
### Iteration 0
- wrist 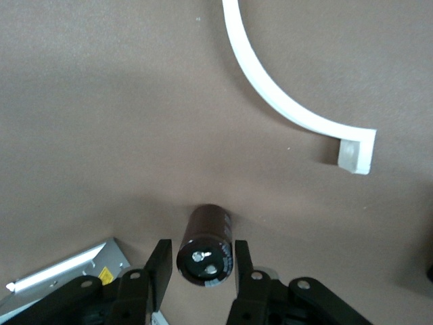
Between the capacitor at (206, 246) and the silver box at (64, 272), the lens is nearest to the capacitor.

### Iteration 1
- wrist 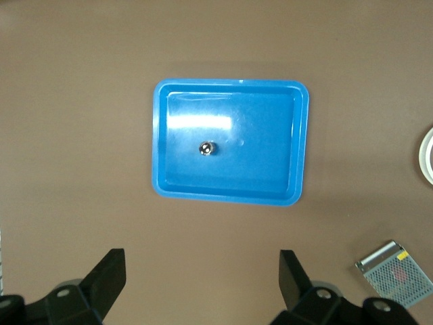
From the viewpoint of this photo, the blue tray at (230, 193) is 59 centimetres away.
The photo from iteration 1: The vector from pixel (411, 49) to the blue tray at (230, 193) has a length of 48 centimetres.
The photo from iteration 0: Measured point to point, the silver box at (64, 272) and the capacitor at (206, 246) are 11 centimetres apart.

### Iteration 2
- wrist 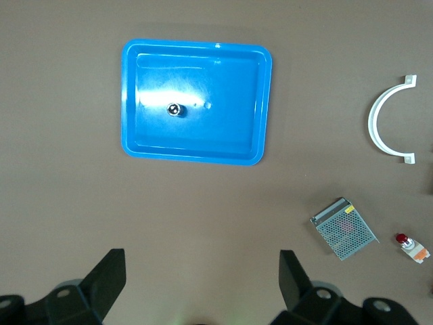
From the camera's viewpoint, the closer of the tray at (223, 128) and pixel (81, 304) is pixel (81, 304).
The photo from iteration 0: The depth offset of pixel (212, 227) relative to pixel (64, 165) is -3 centimetres.
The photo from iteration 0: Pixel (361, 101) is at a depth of 16 centimetres.
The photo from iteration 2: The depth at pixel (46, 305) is 10 centimetres.
